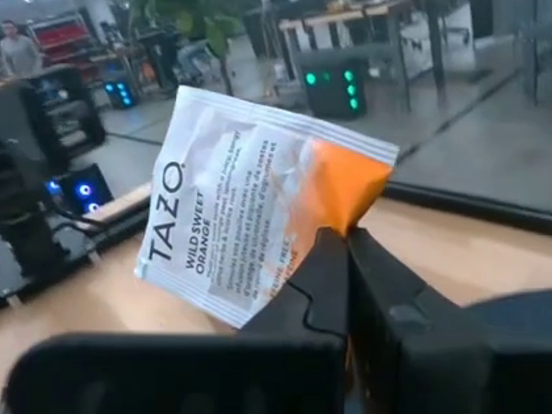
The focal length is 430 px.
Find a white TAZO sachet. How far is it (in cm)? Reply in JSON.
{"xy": [268, 175], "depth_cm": 12.0}
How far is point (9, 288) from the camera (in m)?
0.55
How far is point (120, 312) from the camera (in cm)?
48.5
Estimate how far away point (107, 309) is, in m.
0.50
